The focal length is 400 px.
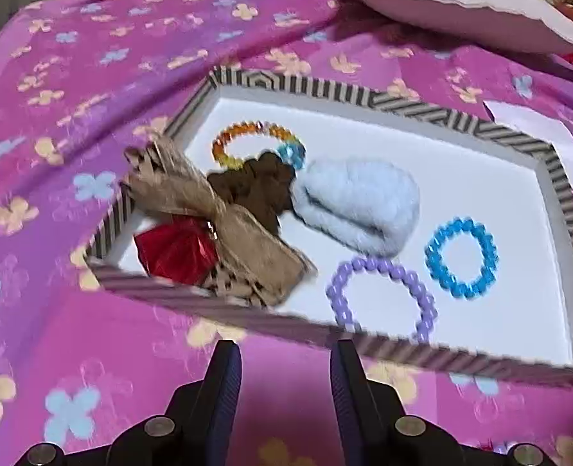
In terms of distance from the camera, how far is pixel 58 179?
0.297 m

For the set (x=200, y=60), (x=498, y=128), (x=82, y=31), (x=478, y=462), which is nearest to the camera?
(x=478, y=462)

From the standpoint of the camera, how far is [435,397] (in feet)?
0.665

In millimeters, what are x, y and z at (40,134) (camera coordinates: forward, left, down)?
(314, 232, -95)

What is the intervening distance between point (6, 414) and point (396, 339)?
0.760 ft

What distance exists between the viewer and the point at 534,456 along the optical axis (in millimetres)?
60

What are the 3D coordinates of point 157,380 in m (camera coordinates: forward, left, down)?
(0.203, 0.073, 0.082)

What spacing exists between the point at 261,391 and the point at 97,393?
0.314ft

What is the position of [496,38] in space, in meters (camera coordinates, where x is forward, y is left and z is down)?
(0.458, -0.298, -0.282)

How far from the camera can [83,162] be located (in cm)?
31.2

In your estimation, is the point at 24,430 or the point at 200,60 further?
the point at 200,60

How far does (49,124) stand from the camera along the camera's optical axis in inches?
13.95

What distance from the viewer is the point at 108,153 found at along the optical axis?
1.052 ft

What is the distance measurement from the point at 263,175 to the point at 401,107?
0.156m

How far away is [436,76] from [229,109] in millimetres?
264

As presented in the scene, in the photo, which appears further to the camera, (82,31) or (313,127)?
(82,31)

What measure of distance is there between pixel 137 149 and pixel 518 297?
275mm

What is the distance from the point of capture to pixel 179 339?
220 millimetres

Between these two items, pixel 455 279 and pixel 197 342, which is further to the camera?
pixel 455 279

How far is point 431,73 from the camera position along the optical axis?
443 mm

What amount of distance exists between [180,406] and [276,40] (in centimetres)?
46.1

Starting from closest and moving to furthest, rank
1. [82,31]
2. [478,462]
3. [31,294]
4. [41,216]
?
[478,462] < [31,294] < [41,216] < [82,31]

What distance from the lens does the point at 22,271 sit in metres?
0.241
